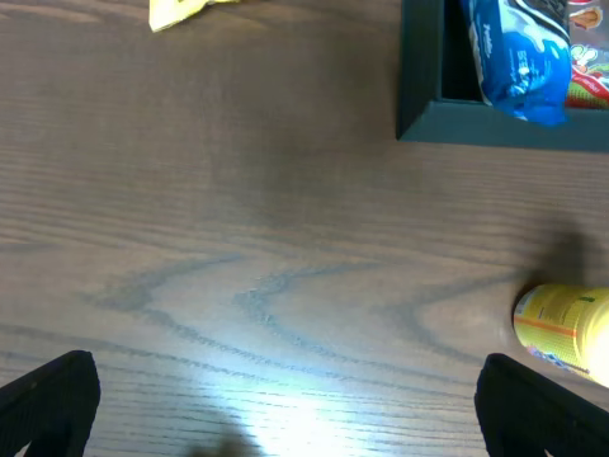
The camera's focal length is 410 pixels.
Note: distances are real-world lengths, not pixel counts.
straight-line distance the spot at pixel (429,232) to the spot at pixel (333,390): 136 millimetres
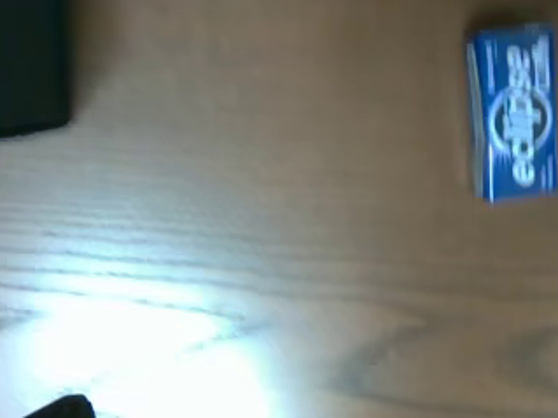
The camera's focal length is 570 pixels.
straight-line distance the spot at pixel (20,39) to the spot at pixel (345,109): 132 millimetres
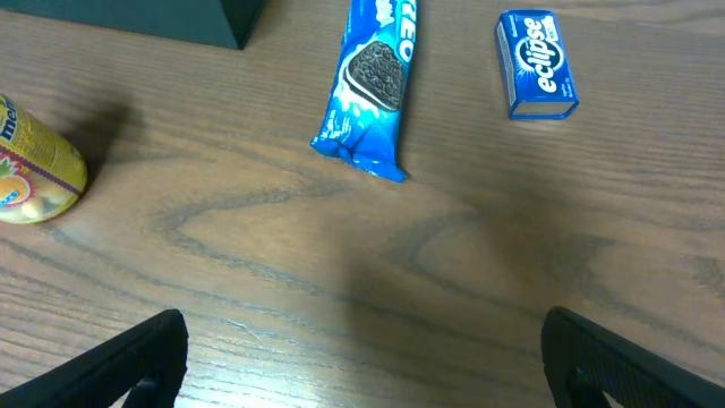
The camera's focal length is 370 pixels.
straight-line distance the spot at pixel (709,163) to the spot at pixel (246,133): 296 millimetres
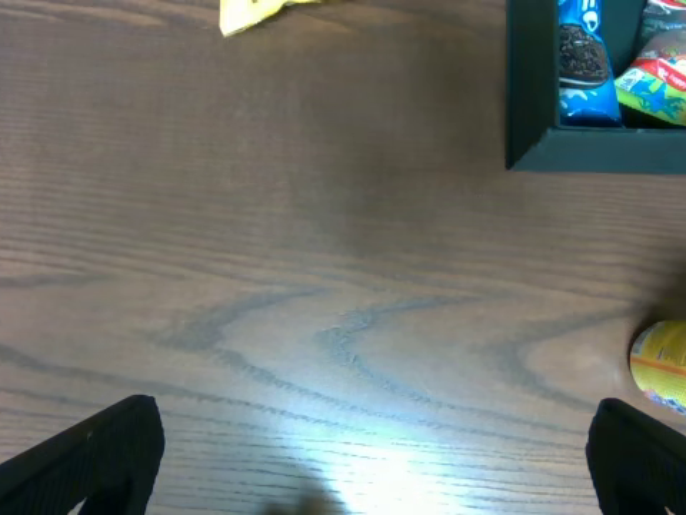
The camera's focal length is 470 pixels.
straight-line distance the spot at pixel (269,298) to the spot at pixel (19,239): 179 millimetres
